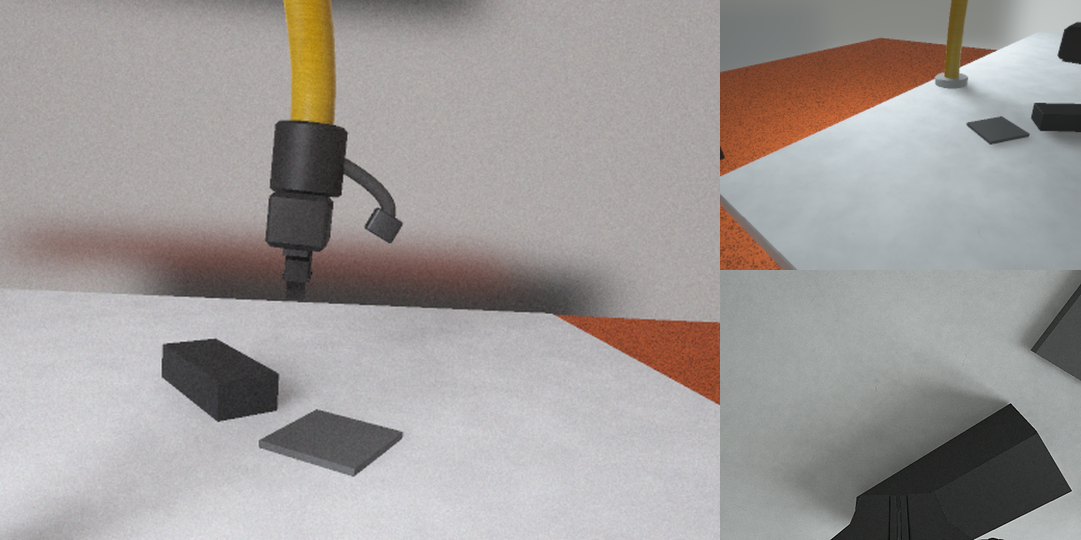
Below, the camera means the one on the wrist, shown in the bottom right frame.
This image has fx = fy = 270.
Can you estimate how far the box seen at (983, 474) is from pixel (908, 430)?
53 mm.
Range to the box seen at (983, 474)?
150 mm.
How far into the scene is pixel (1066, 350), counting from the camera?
148 mm.
